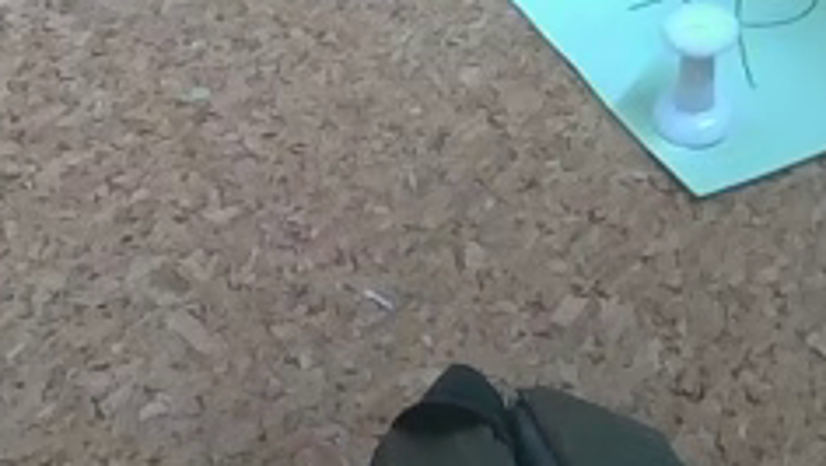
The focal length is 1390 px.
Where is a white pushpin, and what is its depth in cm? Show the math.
Location: (701, 33)
Edges: (689, 146), (702, 6)
Size in pixels = √((702 − 689)² + (146 − 6)²) = 141 px
True size ≈ 1.3 cm
Distance = focal length × true size ÷ size in pixels = 1390 × 1.3 ÷ 141 = 12.8 cm
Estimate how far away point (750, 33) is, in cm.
14.4
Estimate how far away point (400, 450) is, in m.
0.09
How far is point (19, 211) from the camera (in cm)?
12.0
